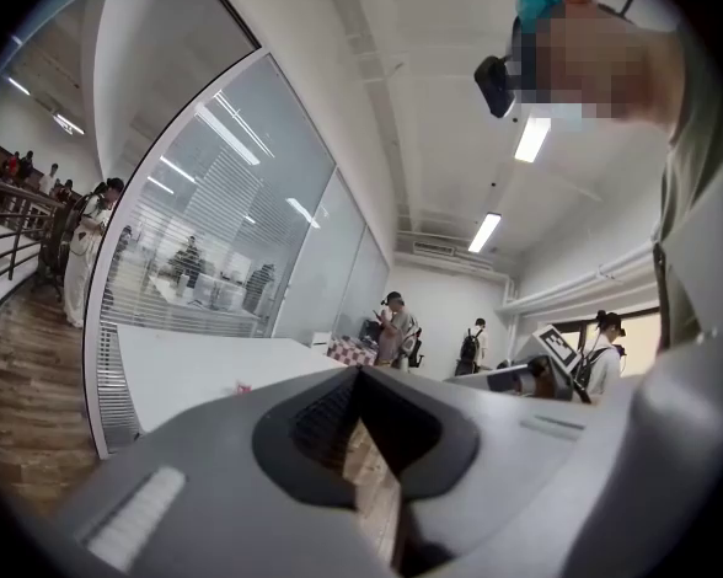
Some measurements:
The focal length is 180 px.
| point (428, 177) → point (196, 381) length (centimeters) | 336.1 |
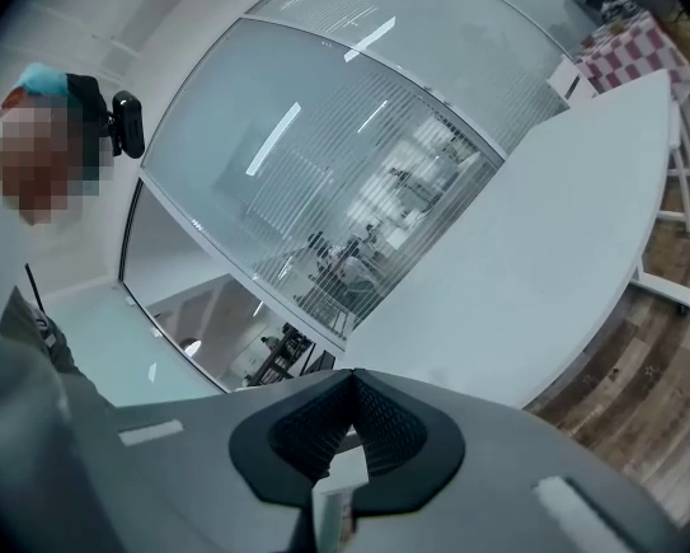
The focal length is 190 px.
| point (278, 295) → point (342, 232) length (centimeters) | 39.2 |
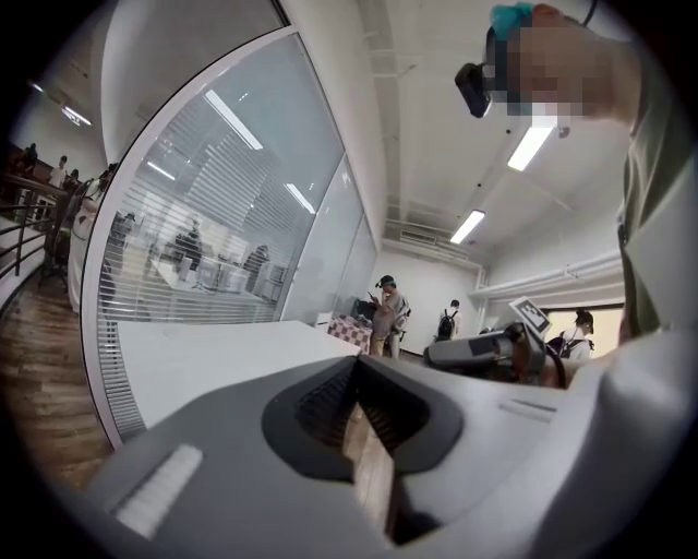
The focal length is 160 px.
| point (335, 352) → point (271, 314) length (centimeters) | 52.5 |
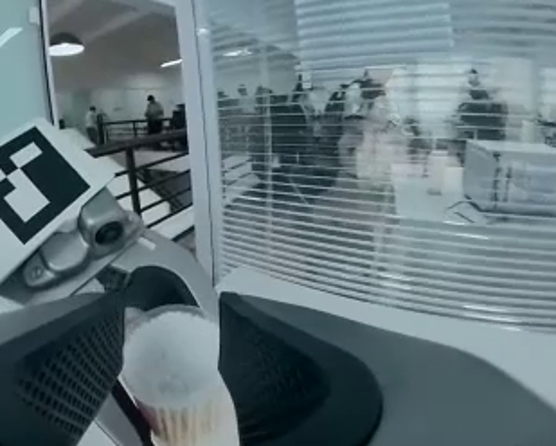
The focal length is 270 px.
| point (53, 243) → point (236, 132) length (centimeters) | 56.8 |
